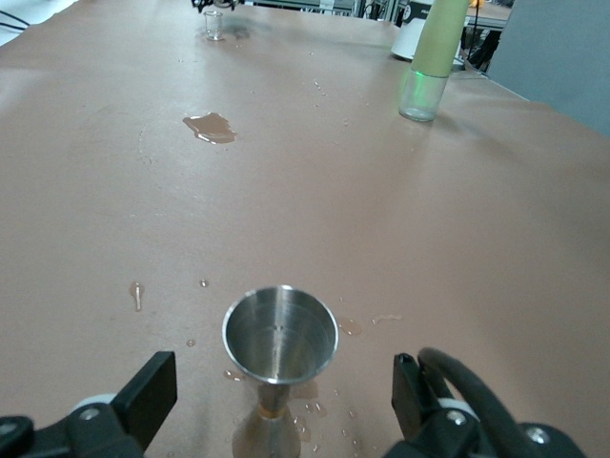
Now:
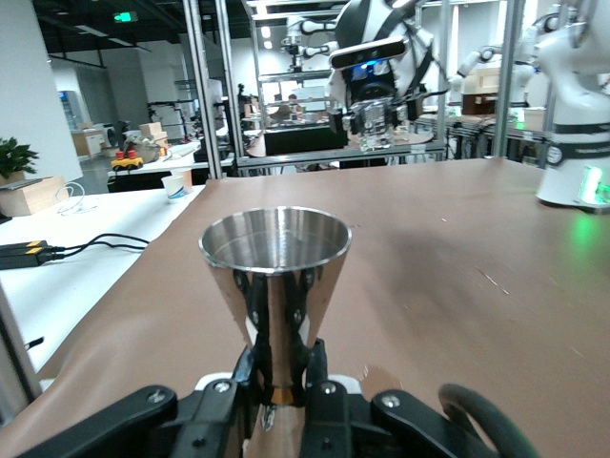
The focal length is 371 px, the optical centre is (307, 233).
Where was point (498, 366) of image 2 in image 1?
[294, 122]
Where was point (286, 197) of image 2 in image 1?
[180, 16]
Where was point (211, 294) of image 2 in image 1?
[96, 67]
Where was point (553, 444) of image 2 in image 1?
[301, 147]
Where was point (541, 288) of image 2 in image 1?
[349, 96]
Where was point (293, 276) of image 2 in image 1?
moved
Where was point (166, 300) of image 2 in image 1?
[53, 65]
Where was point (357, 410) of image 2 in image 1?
on the gripper
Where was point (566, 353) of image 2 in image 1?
[338, 121]
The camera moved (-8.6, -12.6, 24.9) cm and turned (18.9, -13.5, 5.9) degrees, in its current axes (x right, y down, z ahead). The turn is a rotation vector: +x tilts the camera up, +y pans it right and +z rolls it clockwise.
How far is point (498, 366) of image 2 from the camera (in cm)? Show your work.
Match in image 1: (294, 122)
Lens distortion: small
Corrected for the turn = (294, 122) rotated by (-18.9, 13.5, -5.9) degrees = (377, 244)
Disparity in y = 244 - 366 = -122 px
Pixels from centre = 244 - 233 = 11 px
Depth = (focal length · move down - pixels from centre · move ahead) / disparity = (371 · (-12.6) - 11 · 24.9) / (-122) = (-4674.6 - 273.9) / (-122) = -4948.5 / (-122) = 40.6 cm
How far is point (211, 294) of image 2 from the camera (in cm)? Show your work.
Match in image 1: (96, 67)
Lens distortion: small
Corrected for the turn = (96, 67) rotated by (-18.9, 13.5, -5.9) degrees = (203, 222)
Disparity in y = 222 - 294 = -72 px
Pixels from centre = 222 - 233 = -11 px
Depth = (focal length · move down - pixels from centre · move ahead) / disparity = (371 · (-12.6) - (-11) · 24.9) / (-72) = (-4674.6 - (-273.9)) / (-72) = -4400.7 / (-72) = 61.1 cm
